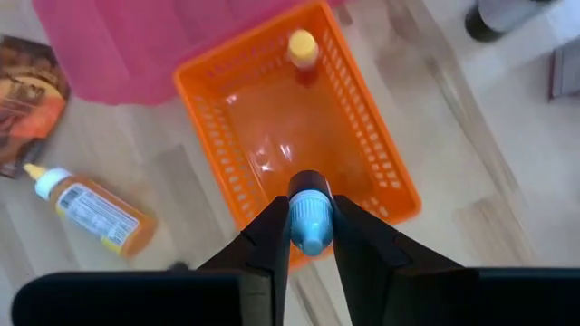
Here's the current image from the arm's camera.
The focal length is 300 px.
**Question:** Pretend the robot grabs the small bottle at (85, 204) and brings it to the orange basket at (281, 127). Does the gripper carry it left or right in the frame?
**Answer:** right

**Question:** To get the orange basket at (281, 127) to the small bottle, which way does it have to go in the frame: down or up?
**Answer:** down

